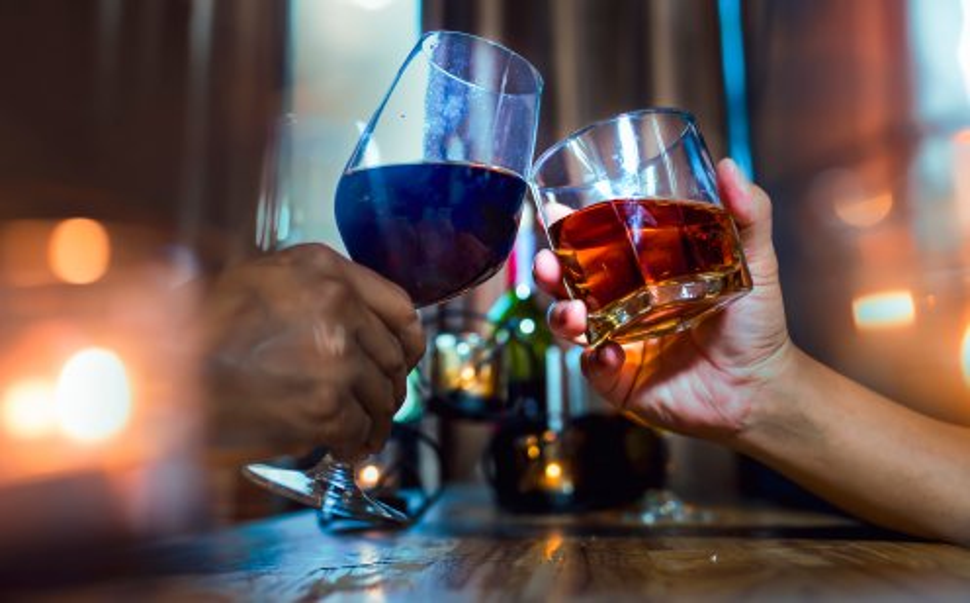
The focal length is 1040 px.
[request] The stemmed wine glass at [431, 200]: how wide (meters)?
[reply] 0.077 m
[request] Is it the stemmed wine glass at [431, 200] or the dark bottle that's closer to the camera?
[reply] the stemmed wine glass
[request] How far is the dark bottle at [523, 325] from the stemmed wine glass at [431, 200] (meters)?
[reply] 0.384 m
